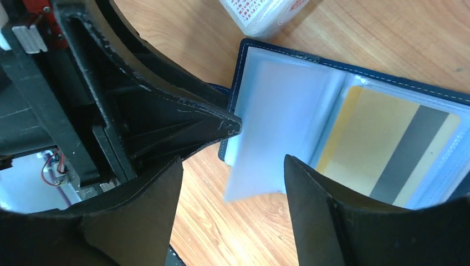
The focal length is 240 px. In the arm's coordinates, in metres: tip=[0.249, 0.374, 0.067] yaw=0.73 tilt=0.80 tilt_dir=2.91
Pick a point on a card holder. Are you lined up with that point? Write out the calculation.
Card holder: at (374, 126)
Going straight down, the gripper lands at: (253, 143)
Offset right in the image ≈ 0.080 m
Offset up in the image ≈ 0.021 m
Image right, in the arm's axes = (cos(yaw), sin(yaw)) = (cos(0.73), sin(0.73)) = (0.745, 0.667)
Image up, in the arm's axes = (-sin(yaw), cos(yaw)) = (-0.667, 0.745)
Move = offset right × image right + offset up × image up = 0.080 × (0.745, 0.667) + 0.021 × (-0.667, 0.745) = (0.046, 0.069) m
Target = tip + move = (0.249, 0.374) + (0.046, 0.069) = (0.295, 0.443) m
Length of the move = √(0.046² + 0.069²) = 0.083 m
Lined up (within 0.02 m)? 0.083 ≥ 0.02, so no
